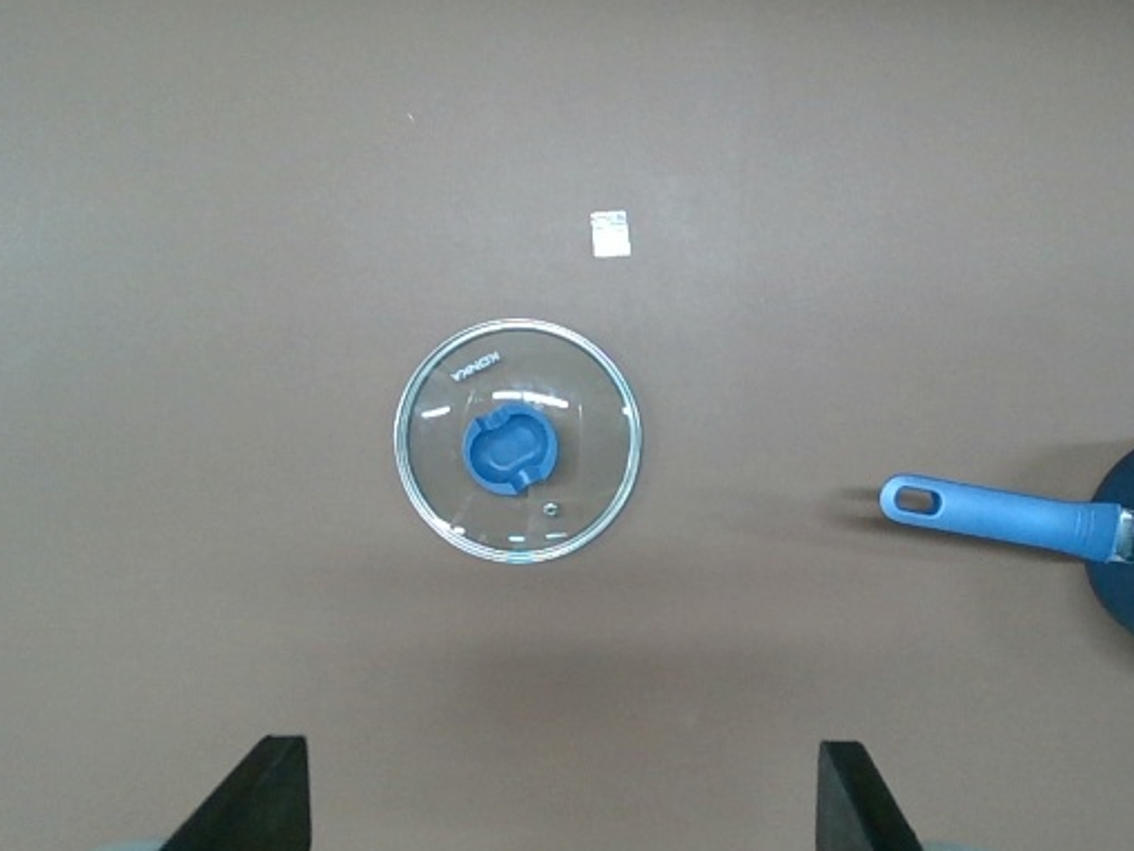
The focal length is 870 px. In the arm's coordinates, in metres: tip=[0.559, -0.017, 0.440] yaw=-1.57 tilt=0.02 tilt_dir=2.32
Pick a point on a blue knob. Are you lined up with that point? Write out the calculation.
Blue knob: at (509, 448)
Where the gripper would land: (617, 455)
Gap right in the picture: about -0.070 m
Gap up in the picture: about 0.011 m
Picture right, in the arm's axes = (cos(yaw), sin(yaw)) = (cos(-1.57), sin(-1.57)) = (0.001, -1.000)
Picture up, in the arm's axes = (-sin(yaw), cos(yaw)) = (1.000, 0.001)
Move = gap right * picture right + gap up * picture up = -0.070 * (0.001, -1.000) + 0.011 * (1.000, 0.001) = (0.011, 0.070) m
Goal = tip + move = (0.559, -0.017) + (0.011, 0.070) = (0.570, 0.053) m
Distance to move = sqrt(0.011^2 + 0.070^2) = 0.071 m
Lined up (within 0.02 m)? 0.071 >= 0.02, so no
